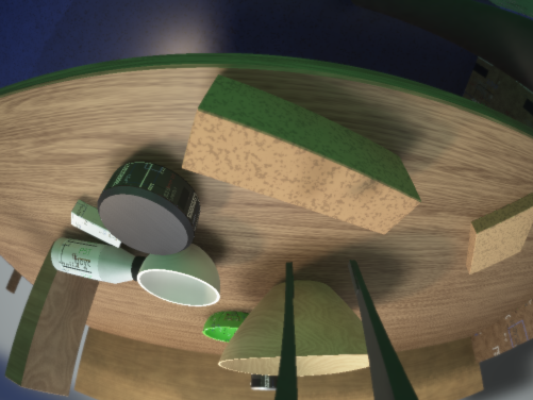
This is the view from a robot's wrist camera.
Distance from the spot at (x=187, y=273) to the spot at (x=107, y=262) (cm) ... 11.3
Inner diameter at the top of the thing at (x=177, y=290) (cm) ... 8.2
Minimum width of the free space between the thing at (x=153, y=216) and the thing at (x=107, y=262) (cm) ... 4.8
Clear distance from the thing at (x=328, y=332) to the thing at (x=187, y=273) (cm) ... 4.3
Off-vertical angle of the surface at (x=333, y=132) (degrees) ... 0
